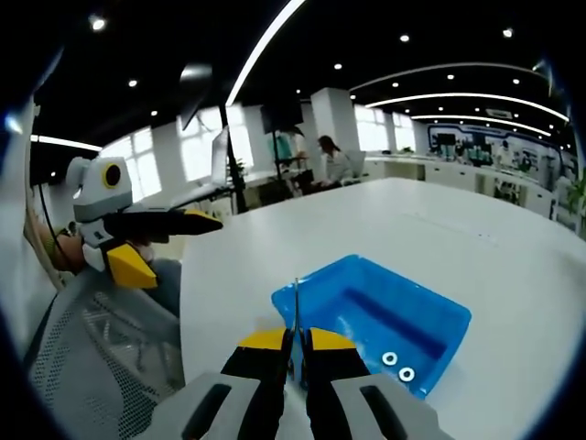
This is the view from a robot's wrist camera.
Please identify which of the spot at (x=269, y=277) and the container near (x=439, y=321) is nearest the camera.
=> The container near (x=439, y=321) is closer.
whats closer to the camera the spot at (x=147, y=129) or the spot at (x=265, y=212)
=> The spot at (x=265, y=212), I think.
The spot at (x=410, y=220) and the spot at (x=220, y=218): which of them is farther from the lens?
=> Probably the spot at (x=220, y=218).
